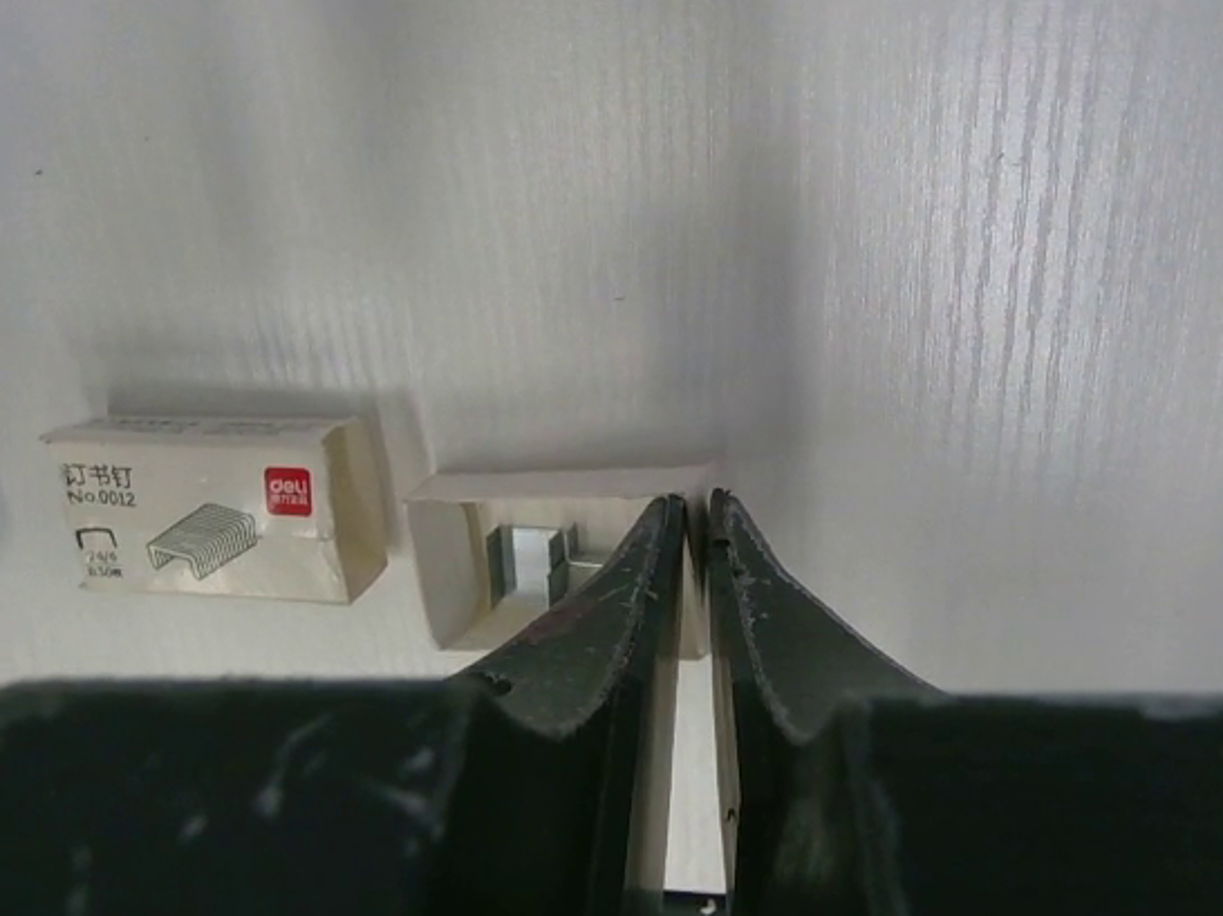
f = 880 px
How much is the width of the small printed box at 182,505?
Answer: 32 millimetres
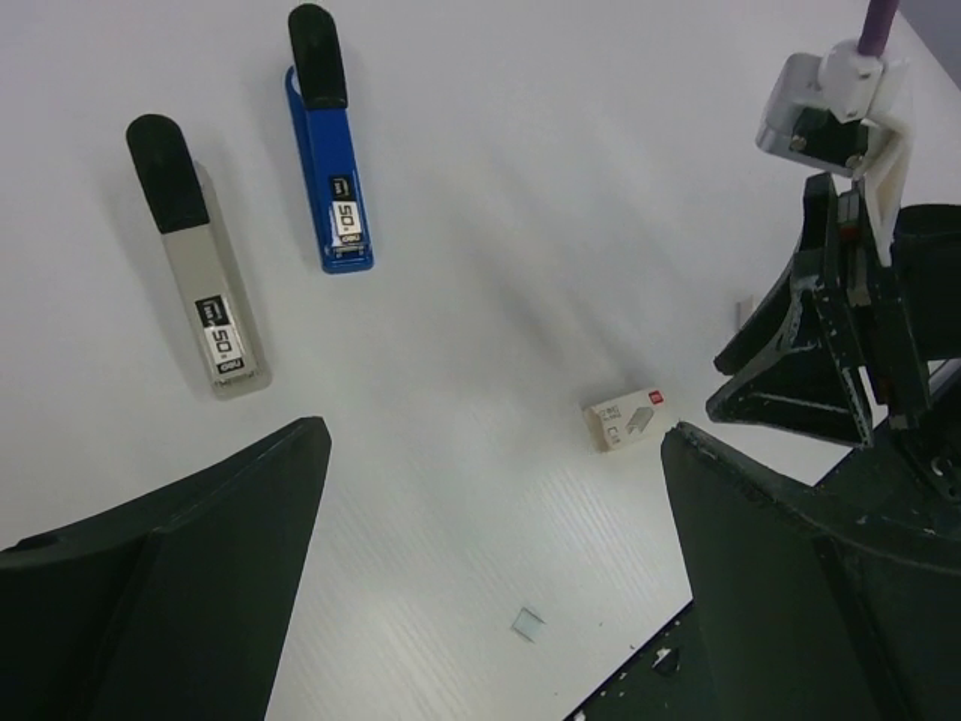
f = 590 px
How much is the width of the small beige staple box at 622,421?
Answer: 29 millimetres
